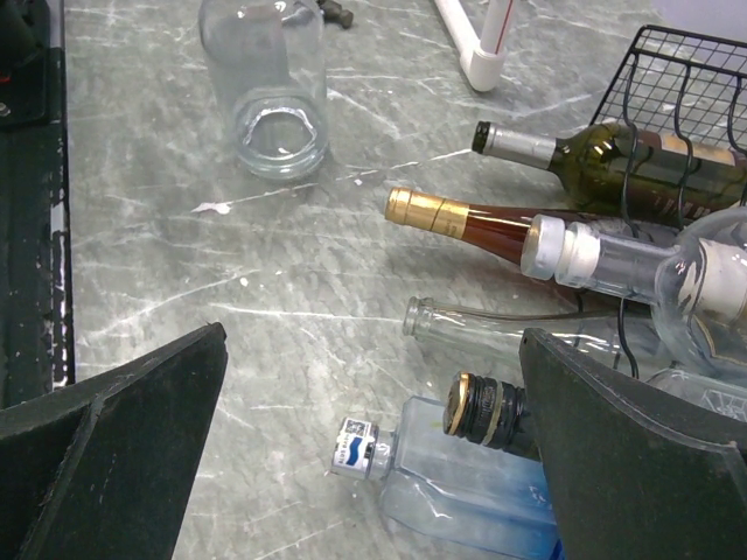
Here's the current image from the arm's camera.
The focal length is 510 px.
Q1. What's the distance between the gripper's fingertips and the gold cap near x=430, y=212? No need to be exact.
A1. The gap is 252mm.

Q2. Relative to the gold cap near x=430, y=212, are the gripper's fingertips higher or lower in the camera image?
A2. The gripper's fingertips are lower in the camera image.

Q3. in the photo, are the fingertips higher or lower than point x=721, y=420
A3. In the photo, the fingertips appear higher than point x=721, y=420.

